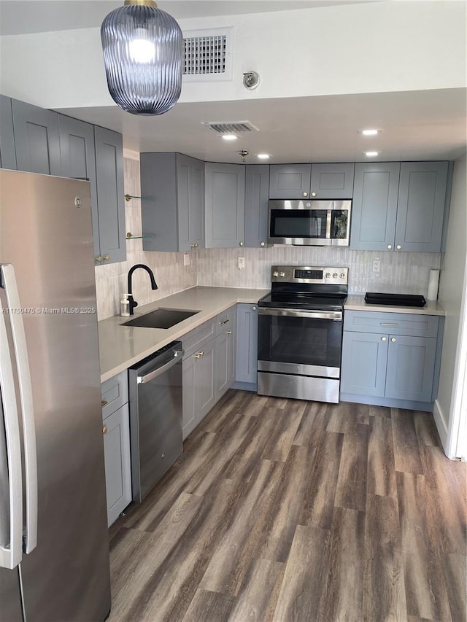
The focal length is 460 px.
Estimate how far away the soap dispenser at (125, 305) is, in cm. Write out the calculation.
Opposite edges: (125, 293), (125, 317)
True size ≈ 17.7 cm
Size in the image = 317 - 293 = 24 px
Depth = focal length × true size / size in the image = 460 × 17.7 / 24 = 339.2 cm
